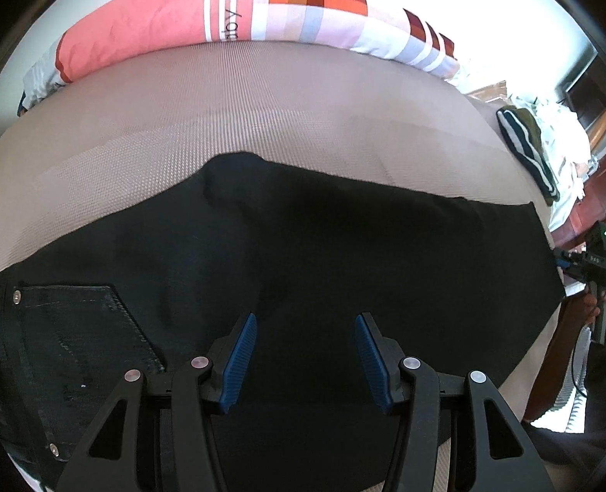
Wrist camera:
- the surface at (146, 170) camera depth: 16.1 centimetres
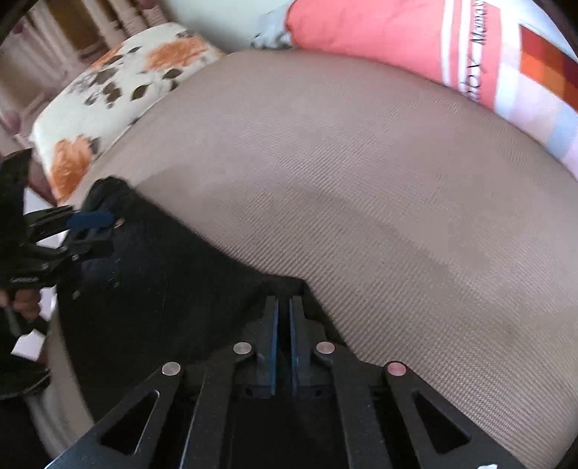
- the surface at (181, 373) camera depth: 6.0 centimetres
